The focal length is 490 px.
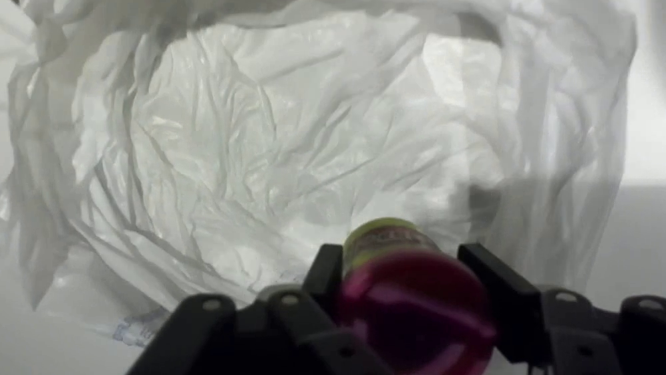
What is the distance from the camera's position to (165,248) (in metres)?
0.30

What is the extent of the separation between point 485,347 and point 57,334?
0.39 meters

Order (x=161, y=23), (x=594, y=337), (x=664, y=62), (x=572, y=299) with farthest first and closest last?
(x=161, y=23)
(x=664, y=62)
(x=572, y=299)
(x=594, y=337)

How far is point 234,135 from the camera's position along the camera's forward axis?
288 millimetres

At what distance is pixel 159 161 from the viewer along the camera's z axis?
11.79 inches

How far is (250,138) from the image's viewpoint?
0.942ft

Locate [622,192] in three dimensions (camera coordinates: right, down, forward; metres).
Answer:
(0.145, 0.003, 0.253)

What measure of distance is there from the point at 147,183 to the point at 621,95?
26.2 cm

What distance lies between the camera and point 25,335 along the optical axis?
405 millimetres

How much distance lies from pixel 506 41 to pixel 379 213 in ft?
0.36

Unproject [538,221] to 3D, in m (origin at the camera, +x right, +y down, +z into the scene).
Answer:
(0.100, 0.017, 0.244)

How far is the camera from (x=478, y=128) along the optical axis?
0.843 ft

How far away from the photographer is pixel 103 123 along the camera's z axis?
289 millimetres

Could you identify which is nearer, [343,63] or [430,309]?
[430,309]

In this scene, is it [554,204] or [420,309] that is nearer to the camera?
[420,309]

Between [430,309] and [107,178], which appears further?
[107,178]

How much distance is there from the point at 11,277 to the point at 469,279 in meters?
0.40

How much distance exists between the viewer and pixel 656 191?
24.9cm

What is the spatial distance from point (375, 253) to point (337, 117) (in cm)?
14.5

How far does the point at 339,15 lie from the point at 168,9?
0.307 ft

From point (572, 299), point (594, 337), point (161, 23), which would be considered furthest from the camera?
point (161, 23)

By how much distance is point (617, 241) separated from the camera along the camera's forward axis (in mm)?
259

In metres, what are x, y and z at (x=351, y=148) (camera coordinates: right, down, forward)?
(0.010, -0.022, 0.276)
